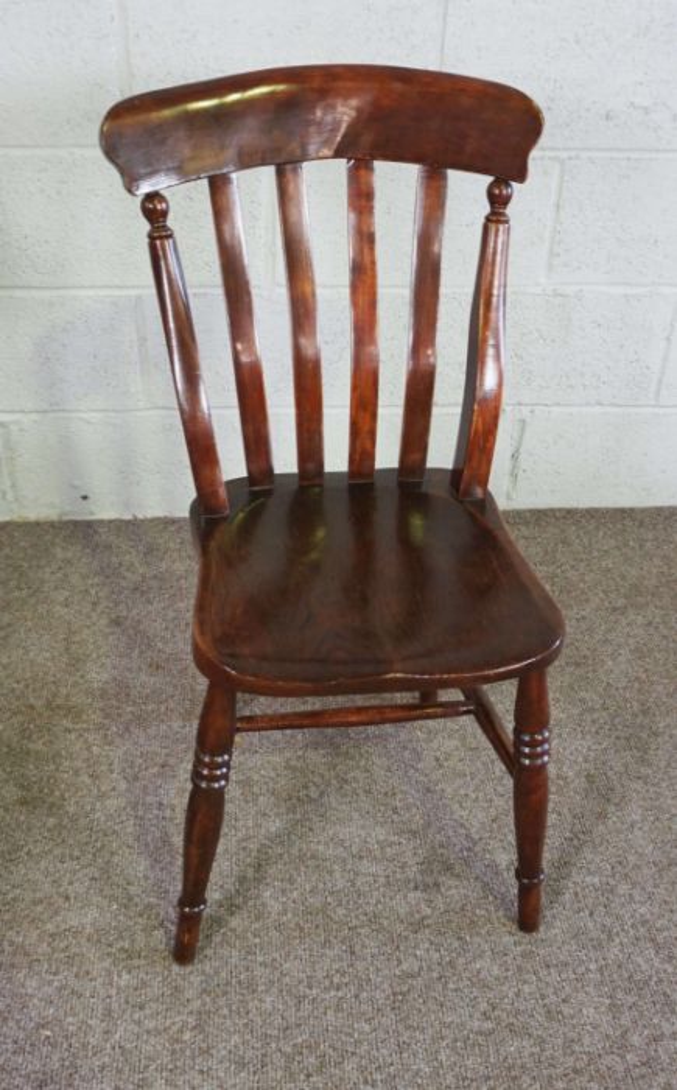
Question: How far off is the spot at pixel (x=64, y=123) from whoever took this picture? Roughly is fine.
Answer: 2.1 metres

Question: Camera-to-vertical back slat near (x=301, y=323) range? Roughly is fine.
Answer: 1.7 metres

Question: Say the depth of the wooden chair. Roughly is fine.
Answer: 1.7 metres

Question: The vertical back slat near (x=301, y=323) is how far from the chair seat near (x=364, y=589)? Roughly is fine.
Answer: 0.3 metres

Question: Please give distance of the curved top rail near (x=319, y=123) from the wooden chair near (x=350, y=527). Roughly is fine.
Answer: 0.4 metres

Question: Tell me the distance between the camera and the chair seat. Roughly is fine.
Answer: 1.6 metres

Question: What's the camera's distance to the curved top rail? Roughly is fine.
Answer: 1.7 metres

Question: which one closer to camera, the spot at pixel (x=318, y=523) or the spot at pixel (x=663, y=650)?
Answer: the spot at pixel (x=318, y=523)

